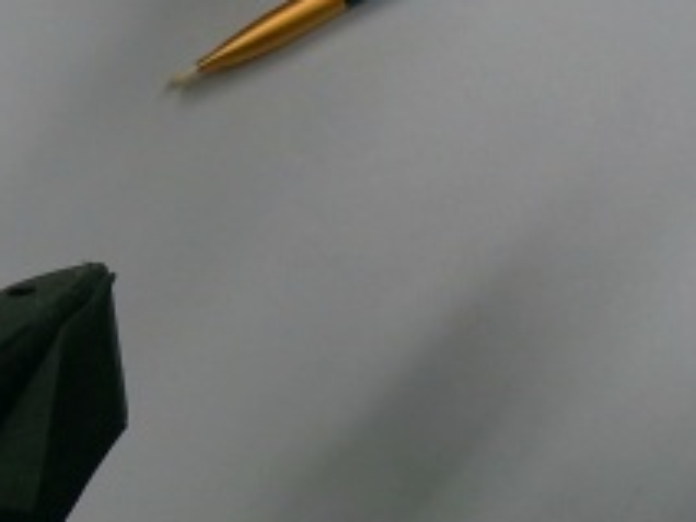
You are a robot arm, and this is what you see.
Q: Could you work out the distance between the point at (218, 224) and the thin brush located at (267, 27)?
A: around 4.5 cm
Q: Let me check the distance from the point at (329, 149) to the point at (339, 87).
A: around 1.4 cm
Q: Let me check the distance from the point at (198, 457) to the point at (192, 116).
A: around 7.8 cm
